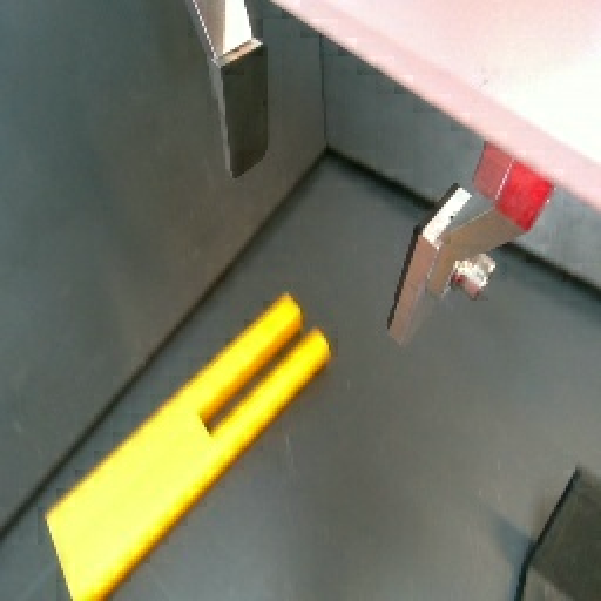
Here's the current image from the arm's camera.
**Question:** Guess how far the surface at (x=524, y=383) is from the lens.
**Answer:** 213 mm

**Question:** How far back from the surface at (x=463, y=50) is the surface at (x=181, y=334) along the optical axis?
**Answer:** 169 mm

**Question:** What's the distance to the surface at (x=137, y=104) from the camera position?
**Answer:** 219 mm

